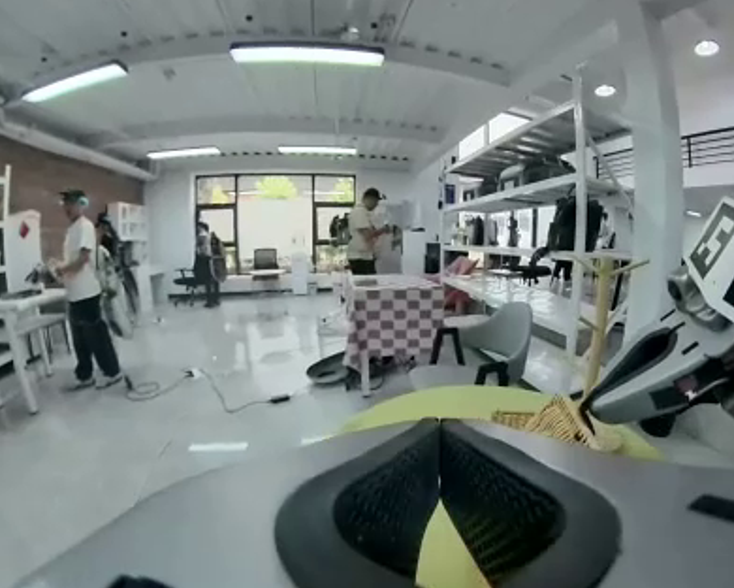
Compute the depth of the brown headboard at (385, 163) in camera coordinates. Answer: Not found
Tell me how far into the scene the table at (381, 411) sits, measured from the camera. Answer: 1.9 feet
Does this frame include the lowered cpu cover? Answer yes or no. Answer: No
